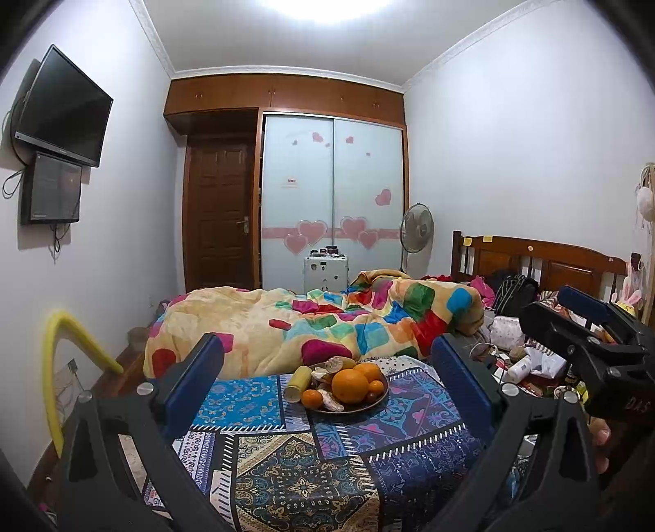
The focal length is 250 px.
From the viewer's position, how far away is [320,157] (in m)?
2.274

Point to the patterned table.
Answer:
(286,482)

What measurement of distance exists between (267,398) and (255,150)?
2181 mm

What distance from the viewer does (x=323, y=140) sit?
2255 millimetres

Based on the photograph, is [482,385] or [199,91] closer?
[482,385]

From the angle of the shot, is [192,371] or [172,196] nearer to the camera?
[192,371]

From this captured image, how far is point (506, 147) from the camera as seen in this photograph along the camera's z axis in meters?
1.215

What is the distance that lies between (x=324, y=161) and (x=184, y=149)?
5.667ft

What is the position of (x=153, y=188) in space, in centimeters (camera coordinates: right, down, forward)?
(-163.6, -70.1, 186.4)

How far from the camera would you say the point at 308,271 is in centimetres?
203.6

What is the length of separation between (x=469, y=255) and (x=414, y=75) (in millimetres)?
1967

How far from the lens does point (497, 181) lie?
1348mm

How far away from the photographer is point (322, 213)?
92.54 inches

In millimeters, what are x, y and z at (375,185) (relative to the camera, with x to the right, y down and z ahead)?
(471, -786, 2422)

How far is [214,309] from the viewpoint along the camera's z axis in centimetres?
86.8

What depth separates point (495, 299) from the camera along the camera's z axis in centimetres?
116.5

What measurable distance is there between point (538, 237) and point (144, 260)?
288.9cm

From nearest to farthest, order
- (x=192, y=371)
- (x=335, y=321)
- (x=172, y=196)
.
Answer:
(x=192, y=371) < (x=335, y=321) < (x=172, y=196)
